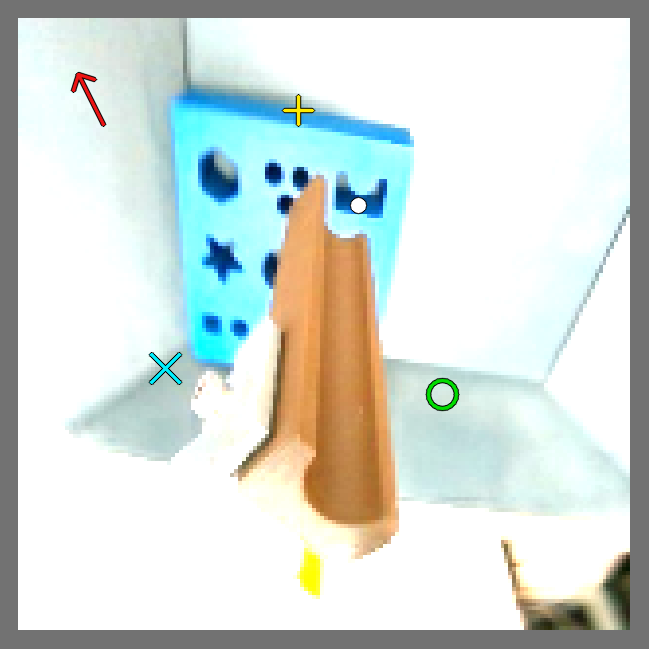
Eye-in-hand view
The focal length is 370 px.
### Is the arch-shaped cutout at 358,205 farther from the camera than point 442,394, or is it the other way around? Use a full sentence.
Of the arch-shaped cutout at 358,205 and point 442,394, the more remote from the camera is point 442,394.

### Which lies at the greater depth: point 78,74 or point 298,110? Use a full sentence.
Seen from the camera, of point 78,74 and point 298,110 the further one is point 298,110.

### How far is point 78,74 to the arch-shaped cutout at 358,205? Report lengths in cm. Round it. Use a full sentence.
The distance separating point 78,74 and the arch-shaped cutout at 358,205 is roughly 26 centimeters.

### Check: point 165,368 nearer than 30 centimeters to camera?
No.

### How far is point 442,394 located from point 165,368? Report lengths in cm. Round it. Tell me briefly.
Straight-line distance, point 442,394 to point 165,368: 37 centimeters.

